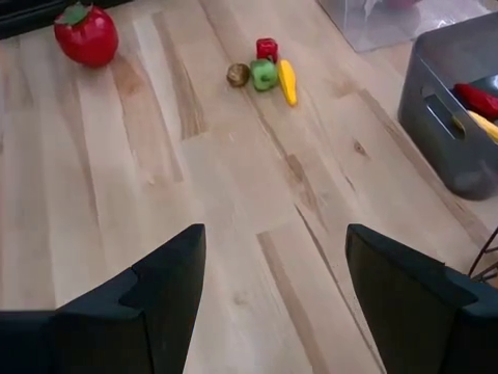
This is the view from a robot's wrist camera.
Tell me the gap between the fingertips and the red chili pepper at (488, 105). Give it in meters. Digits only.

0.326

